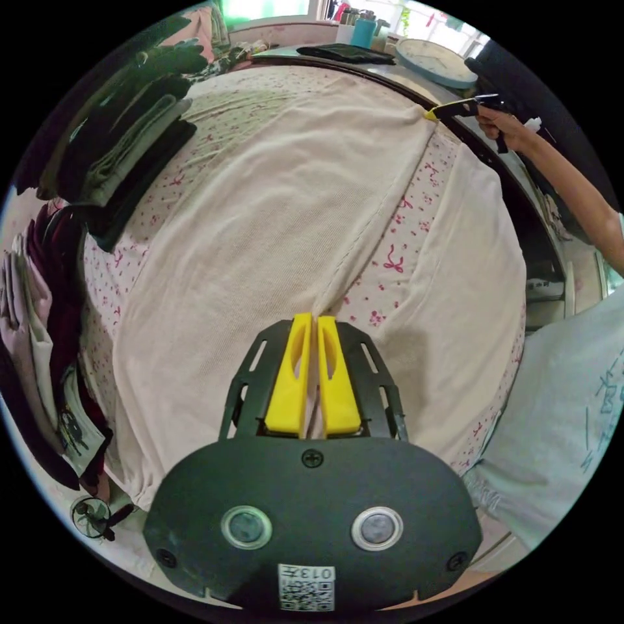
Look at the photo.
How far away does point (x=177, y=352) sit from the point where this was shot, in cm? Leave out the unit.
15.3
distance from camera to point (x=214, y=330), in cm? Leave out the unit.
15.1
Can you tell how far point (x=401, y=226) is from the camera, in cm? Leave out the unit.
16.3
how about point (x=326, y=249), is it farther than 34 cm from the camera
No
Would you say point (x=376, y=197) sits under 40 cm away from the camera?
Yes
